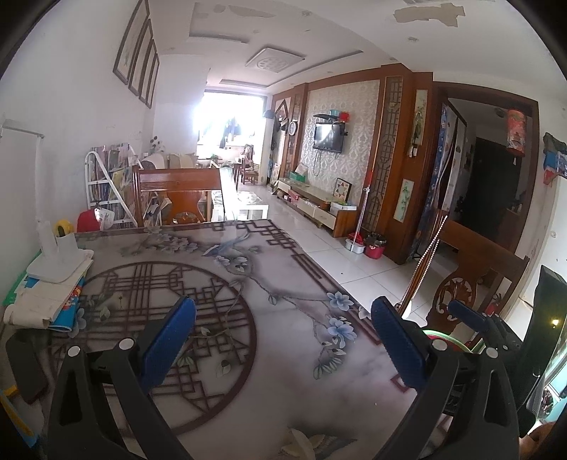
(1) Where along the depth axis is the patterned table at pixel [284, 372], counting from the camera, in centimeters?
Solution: about 28.2 centimeters
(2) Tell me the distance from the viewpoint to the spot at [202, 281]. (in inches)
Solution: about 17.8 inches
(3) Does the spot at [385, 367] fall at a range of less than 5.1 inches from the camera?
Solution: no
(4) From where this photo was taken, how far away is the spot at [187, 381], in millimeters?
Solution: about 236 millimeters
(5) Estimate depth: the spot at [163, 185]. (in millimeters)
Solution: about 680 millimeters
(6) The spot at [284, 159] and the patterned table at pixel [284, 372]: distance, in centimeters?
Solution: about 453.3 centimeters
